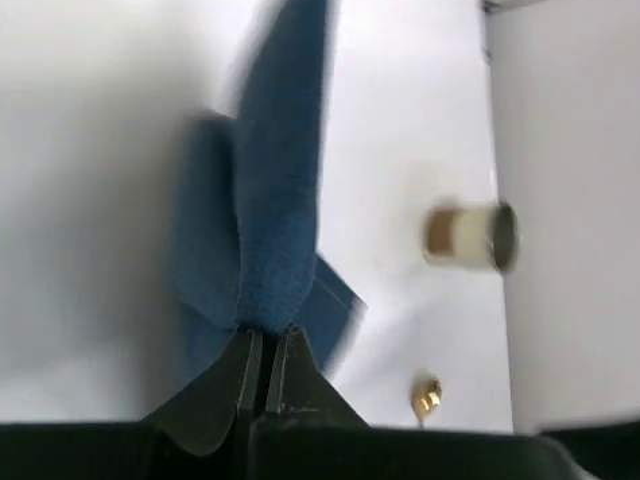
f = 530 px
Quick one: depth of the point at [535, 398]? [cm]
Answer:
84.2
Quick one: depth of the point at [125, 96]? [cm]
Answer:
32.6
Quick one: depth of the point at [611, 23]? [cm]
Answer:
70.1
Quick one: depth of the point at [76, 136]? [cm]
Answer:
30.2
Quick one: depth of the point at [574, 312]? [cm]
Answer:
78.4
